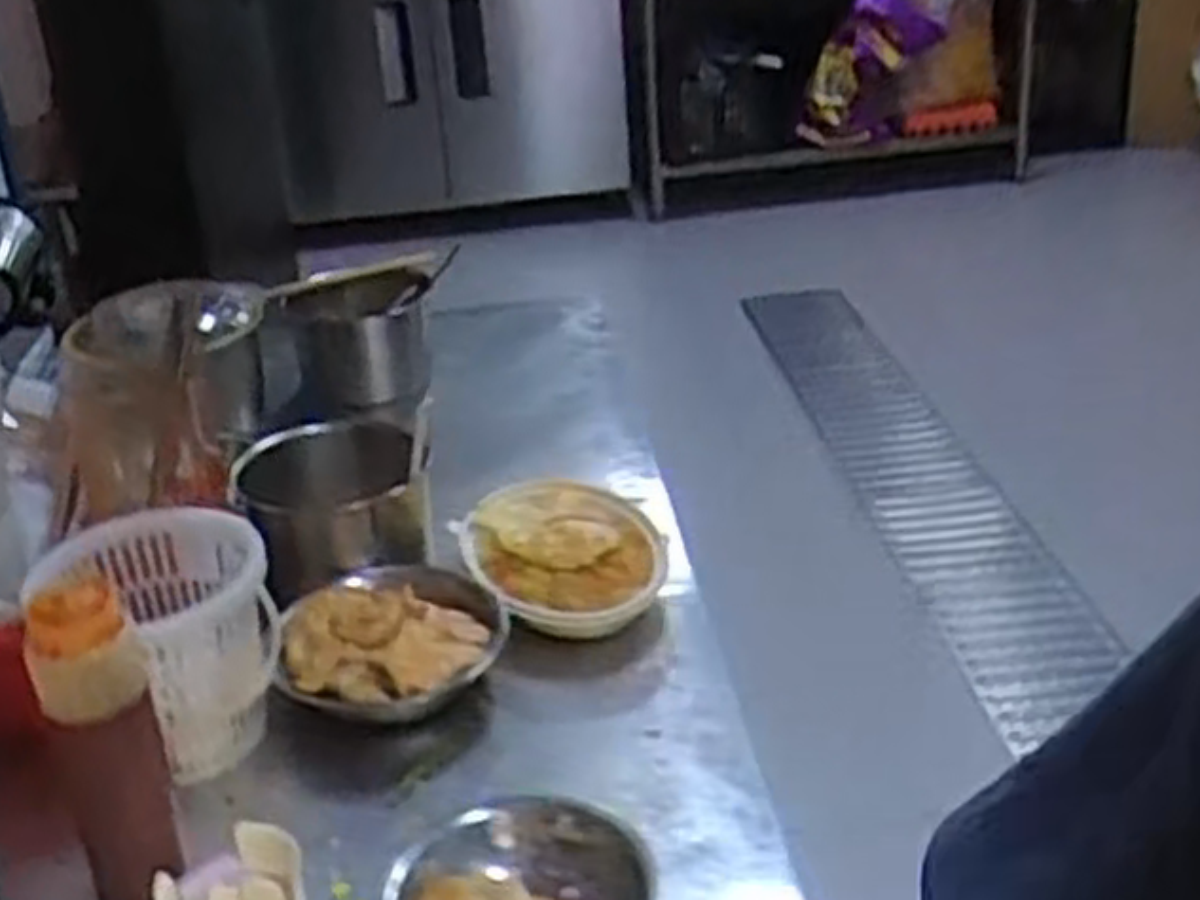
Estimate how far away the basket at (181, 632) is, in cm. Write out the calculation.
Endpoints: (174, 507), (176, 784)
Actual size: about 21.4 cm
Size in the image = sqrt((176 - 174)^2 + (784 - 507)^2) = 277 px
Focal length: about 1410 px
Depth = focal length * actual size / size in the image = 1410 * 21.4 / 277 = 108.9 cm
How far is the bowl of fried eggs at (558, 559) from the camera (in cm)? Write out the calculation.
Endpoints: (461, 557), (668, 557)
Actual size: about 18.0 cm
Size in the image = 668 - 461 = 207 px
Depth = focal length * actual size / size in the image = 1410 * 18.0 / 207 = 122.6 cm
